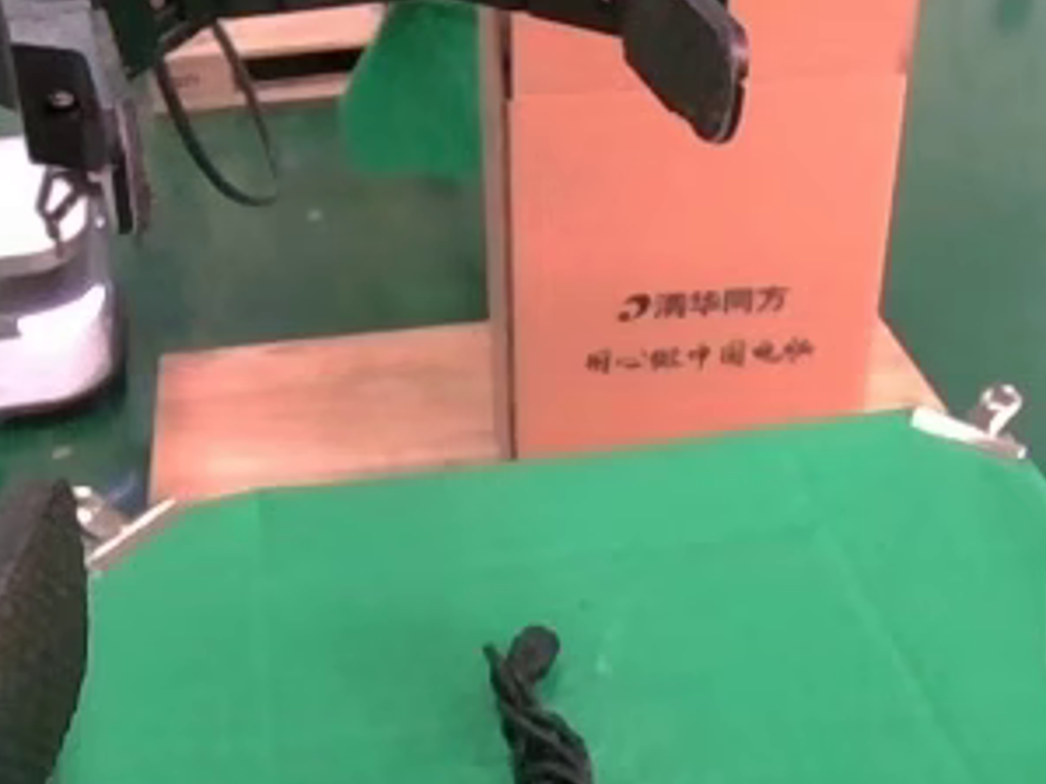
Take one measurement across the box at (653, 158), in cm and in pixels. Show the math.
Actual size ≈ 42.0 cm
Endpoints: (486, 163), (896, 152)
Size in pixels = sqrt((896 - 486)^2 + (163 - 152)^2) = 410 px
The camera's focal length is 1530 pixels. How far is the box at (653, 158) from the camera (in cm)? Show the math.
Distance from the camera = focal length * actual size / size in pixels = 1530 * 42.0 / 410 = 156.7 cm
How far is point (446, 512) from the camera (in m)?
0.945
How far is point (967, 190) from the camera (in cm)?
255.5
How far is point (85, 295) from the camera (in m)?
2.298
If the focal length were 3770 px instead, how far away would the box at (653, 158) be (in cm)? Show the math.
Distance from the camera = focal length * actual size / size in pixels = 3770 * 42.0 / 410 = 386.2 cm
